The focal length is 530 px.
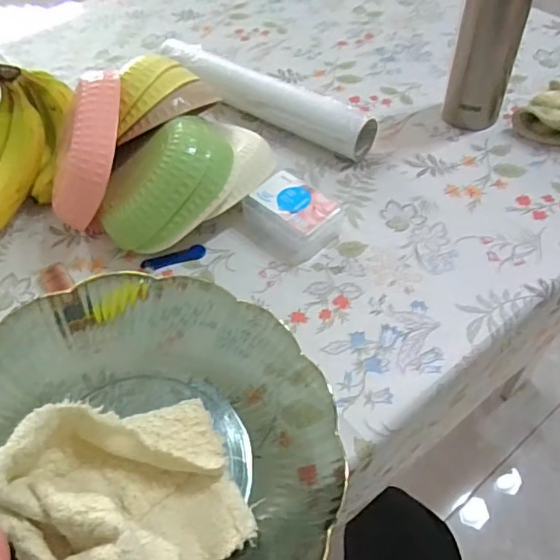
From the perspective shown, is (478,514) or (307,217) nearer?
(307,217)

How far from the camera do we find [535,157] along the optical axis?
1.872ft

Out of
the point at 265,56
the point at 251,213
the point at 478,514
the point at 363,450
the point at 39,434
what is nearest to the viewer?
the point at 39,434

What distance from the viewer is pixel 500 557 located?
1.008m

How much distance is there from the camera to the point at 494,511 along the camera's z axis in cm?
104.9

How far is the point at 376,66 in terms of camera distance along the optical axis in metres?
0.699

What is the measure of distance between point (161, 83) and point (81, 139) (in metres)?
0.094

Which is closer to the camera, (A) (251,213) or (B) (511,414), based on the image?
(A) (251,213)

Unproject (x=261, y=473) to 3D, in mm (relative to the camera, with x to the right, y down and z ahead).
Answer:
(-13, 137, 374)

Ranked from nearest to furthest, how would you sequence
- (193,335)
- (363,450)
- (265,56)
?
(363,450) < (193,335) < (265,56)

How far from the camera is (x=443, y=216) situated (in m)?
0.527

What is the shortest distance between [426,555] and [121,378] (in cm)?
39.7

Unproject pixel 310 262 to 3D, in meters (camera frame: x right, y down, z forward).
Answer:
(0.029, -0.017, 0.499)

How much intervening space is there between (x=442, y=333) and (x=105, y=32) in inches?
27.44

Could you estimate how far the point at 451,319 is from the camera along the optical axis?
0.449 m

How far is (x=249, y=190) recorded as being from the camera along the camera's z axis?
0.515 meters

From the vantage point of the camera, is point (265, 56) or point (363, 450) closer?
point (363, 450)

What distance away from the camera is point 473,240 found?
504mm

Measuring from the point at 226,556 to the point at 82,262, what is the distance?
31.3 cm

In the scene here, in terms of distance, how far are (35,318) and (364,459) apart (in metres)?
0.291

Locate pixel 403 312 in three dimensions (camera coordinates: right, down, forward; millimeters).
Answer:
(107, 28, 459)

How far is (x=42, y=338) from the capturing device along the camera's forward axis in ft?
1.448

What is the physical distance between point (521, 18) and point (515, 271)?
0.253 meters
